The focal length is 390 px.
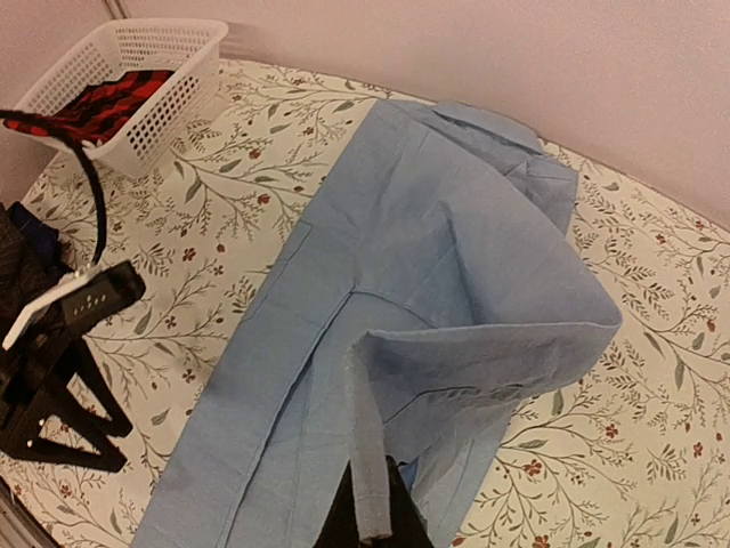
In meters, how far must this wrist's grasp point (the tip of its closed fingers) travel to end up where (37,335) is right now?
0.226

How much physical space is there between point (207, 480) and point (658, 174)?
2.101ft

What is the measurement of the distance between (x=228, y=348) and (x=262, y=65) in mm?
440

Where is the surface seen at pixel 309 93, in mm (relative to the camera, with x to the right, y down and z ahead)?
(-80, -250, 502)

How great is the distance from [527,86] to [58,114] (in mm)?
710

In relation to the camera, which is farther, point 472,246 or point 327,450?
point 472,246

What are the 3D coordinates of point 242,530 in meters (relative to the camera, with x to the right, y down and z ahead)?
(-0.110, 0.229, 0.281)

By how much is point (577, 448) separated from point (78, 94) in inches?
34.68

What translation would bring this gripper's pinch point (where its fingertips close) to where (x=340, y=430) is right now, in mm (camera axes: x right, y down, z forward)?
(-24, 86, 226)

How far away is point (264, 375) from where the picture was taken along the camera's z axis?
34.1cm

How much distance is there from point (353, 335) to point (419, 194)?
0.544ft

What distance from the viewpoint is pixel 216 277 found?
38.9 cm

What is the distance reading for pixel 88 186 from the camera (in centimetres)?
45.8

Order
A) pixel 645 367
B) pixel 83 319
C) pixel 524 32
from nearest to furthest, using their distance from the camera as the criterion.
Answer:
pixel 83 319 < pixel 645 367 < pixel 524 32

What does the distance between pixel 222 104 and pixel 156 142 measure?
0.119 m

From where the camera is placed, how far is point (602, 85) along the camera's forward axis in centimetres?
35.8

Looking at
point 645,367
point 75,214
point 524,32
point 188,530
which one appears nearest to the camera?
point 188,530

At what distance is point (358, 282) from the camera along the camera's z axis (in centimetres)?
37.2

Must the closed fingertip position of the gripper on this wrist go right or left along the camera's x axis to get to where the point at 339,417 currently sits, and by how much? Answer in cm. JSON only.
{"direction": "left", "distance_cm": 2.5}

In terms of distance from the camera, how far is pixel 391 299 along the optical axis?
367mm

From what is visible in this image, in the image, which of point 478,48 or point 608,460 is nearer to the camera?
point 608,460

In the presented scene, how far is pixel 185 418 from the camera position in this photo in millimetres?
329

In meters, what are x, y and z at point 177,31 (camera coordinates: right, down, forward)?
(-0.286, -0.363, 0.462)

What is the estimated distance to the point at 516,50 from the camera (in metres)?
0.380

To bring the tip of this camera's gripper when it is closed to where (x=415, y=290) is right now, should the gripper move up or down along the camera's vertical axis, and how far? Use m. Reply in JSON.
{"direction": "up", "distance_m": 0.035}

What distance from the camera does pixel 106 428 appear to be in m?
0.228

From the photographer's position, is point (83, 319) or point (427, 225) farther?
point (427, 225)
